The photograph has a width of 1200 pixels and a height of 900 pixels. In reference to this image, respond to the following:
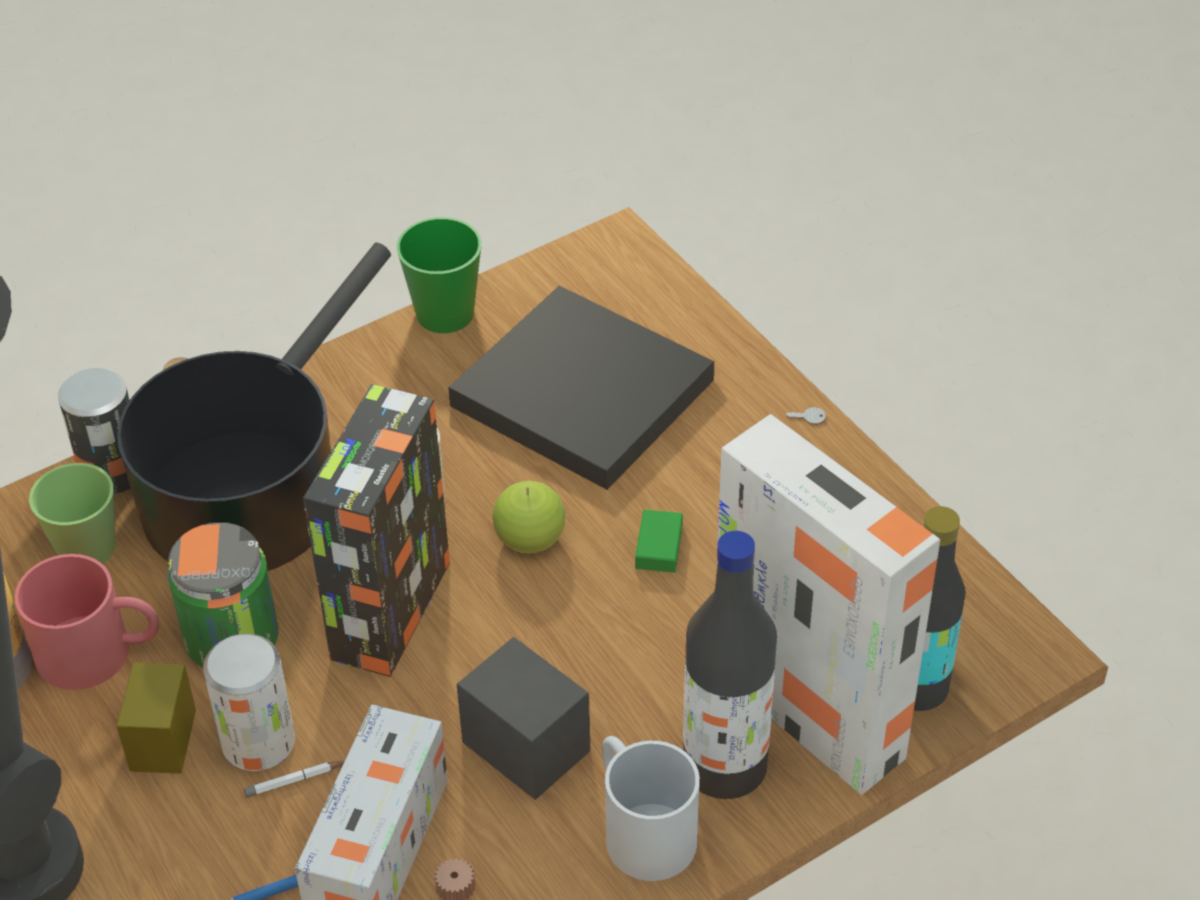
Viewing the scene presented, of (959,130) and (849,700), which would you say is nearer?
(849,700)

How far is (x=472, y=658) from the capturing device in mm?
2029

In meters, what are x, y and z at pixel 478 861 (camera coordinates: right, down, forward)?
(-0.105, 0.356, 1.878)

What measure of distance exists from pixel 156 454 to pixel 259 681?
15.76 inches

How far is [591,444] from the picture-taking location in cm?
217.4

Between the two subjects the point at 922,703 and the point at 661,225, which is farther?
the point at 661,225

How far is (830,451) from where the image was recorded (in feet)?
7.230

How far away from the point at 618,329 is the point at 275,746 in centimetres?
61.4

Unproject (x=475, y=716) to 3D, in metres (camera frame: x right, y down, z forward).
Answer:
(-0.109, 0.234, 1.909)

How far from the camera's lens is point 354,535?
1875 mm

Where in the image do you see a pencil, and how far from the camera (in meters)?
(291,778), 1.929 meters

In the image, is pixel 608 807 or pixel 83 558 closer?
pixel 608 807

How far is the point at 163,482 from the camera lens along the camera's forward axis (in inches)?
85.84

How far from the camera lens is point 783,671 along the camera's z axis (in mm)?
1912

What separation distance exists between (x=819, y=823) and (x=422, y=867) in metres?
0.348

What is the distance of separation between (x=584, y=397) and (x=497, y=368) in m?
0.100

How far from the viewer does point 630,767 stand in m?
1.862

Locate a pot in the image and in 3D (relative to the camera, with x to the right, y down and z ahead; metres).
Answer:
(235, 437), at (-0.373, -0.013, 2.222)

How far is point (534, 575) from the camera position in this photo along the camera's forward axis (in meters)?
2.097
